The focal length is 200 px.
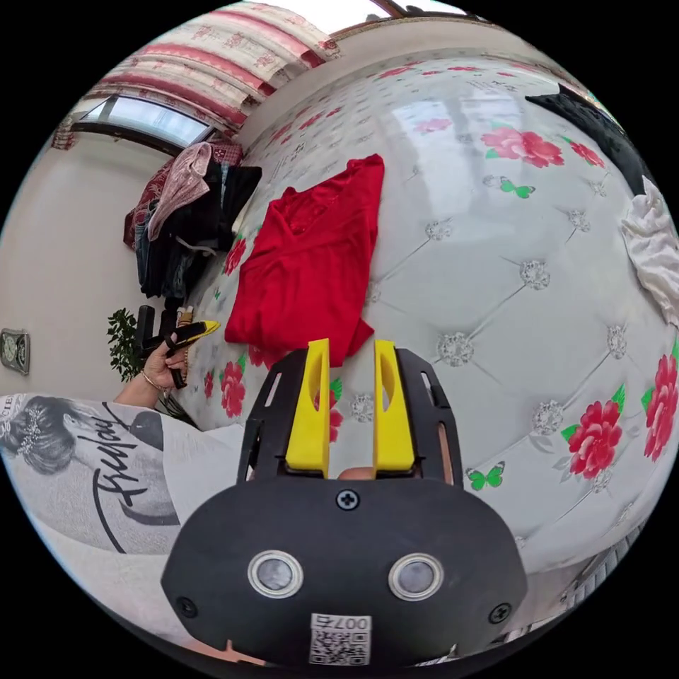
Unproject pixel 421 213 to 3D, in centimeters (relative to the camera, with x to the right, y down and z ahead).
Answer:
(15.1, -24.1, 29.9)

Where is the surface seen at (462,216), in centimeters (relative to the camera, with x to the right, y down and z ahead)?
(21.0, -21.7, 25.5)

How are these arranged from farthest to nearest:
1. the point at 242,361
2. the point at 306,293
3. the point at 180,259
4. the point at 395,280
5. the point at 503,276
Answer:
the point at 180,259, the point at 242,361, the point at 306,293, the point at 395,280, the point at 503,276

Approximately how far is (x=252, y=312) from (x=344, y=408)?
370mm

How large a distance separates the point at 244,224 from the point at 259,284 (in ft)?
1.769

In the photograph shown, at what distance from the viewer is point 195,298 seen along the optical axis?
1076 mm

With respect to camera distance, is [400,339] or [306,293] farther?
[306,293]

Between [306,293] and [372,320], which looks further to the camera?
[306,293]

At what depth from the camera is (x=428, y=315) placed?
275 mm

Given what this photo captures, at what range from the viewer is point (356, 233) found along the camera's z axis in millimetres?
359

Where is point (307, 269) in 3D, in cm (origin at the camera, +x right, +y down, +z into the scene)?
(-7.2, -17.4, 43.2)

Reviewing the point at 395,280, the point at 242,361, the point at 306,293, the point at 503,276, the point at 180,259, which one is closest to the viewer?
the point at 503,276

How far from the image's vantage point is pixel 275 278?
1.635 feet

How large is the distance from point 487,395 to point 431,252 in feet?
0.753

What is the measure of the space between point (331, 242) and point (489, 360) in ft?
1.228

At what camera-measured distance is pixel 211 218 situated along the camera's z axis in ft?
2.324

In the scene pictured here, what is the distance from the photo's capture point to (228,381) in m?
0.596

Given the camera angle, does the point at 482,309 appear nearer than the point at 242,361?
Yes

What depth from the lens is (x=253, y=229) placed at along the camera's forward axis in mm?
711

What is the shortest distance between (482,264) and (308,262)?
0.352 meters

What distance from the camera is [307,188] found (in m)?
0.536

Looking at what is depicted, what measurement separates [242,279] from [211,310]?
358mm

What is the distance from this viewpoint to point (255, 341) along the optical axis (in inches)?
19.70
